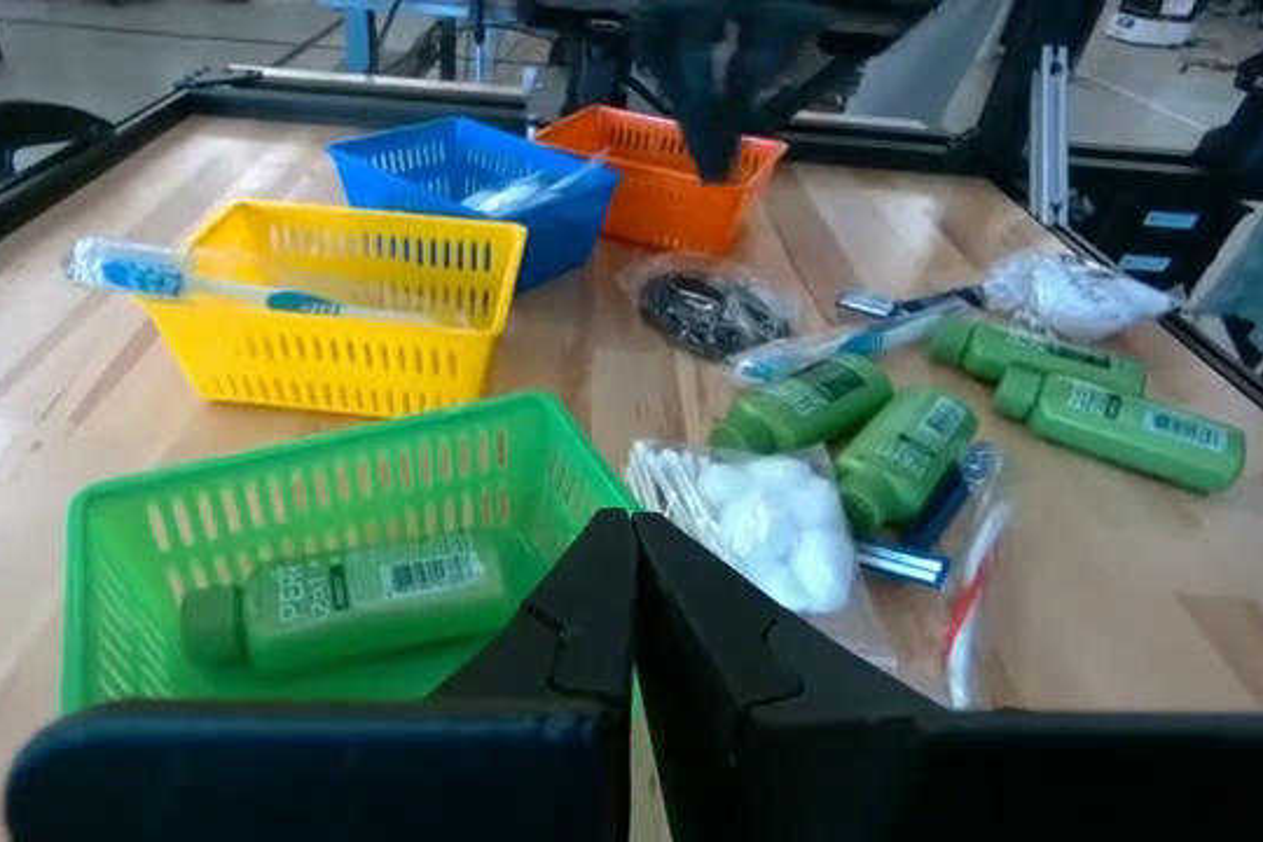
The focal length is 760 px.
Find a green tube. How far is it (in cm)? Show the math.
Location: (356, 599)
Endpoints: (354, 550), (373, 653)
Size in the image = √((373 − 354)² + (653 − 550)²) = 105 px
Real size ≈ 3.3 cm
Distance from the camera = focal length × real size / size in the image = 760 × 3.3 / 105 = 23.9 cm
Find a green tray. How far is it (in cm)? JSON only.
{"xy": [160, 501], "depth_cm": 22.9}
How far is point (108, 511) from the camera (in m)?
0.22
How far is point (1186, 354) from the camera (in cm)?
45.2
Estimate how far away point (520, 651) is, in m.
0.07
